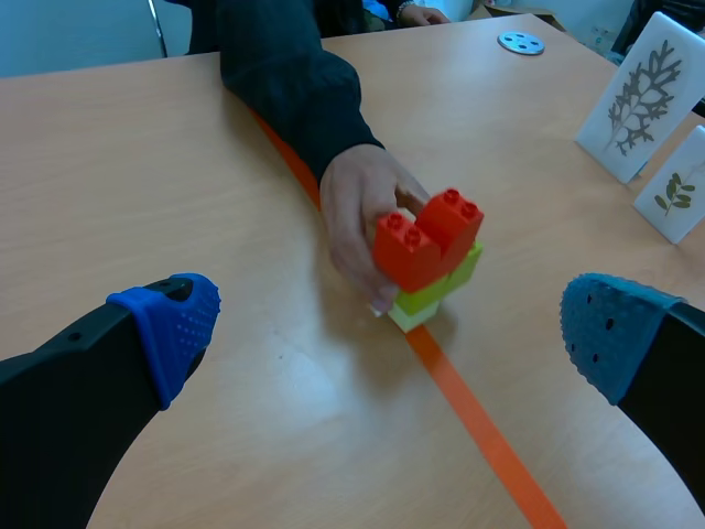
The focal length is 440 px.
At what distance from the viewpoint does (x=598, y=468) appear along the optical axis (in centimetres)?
27.8

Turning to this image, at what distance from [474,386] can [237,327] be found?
17.3 cm

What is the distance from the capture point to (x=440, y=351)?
31.8cm

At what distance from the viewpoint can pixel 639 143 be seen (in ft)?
1.466

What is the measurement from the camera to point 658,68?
1.386 ft

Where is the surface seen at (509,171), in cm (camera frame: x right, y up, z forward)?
(16.0, 10.6, 45.0)

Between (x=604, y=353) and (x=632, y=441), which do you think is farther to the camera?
(x=632, y=441)

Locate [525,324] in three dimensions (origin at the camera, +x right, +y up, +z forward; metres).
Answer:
(0.133, -0.040, 0.339)

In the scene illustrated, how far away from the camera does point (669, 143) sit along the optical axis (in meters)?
0.512

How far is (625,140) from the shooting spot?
0.458m

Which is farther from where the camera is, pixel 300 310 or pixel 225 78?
pixel 225 78

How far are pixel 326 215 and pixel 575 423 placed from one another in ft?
0.741

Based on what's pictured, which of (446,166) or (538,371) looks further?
(446,166)

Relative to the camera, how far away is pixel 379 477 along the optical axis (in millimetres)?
262

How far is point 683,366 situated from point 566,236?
357mm

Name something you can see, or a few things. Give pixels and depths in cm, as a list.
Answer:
- red brick (432, 233): 25.7 cm
- small leafy sprig (678, 197): 40.5 cm
- branching compound leaf (641, 93): 43.8 cm

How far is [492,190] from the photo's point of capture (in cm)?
43.0

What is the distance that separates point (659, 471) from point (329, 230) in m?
0.270
